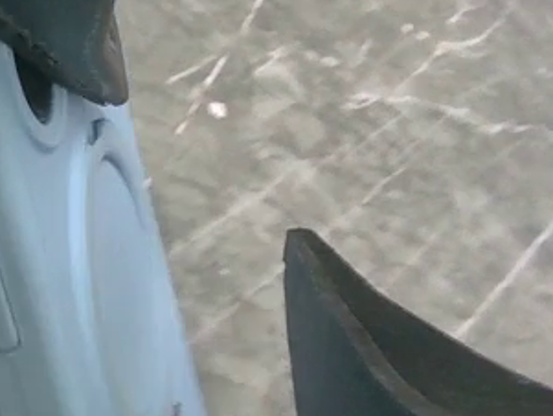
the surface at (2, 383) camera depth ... 9.7 cm
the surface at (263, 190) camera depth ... 30.9 cm
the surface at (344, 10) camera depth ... 35.3 cm
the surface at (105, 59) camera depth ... 11.0 cm
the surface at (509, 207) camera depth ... 40.1 cm
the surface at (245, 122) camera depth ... 30.8 cm
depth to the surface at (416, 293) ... 35.1 cm
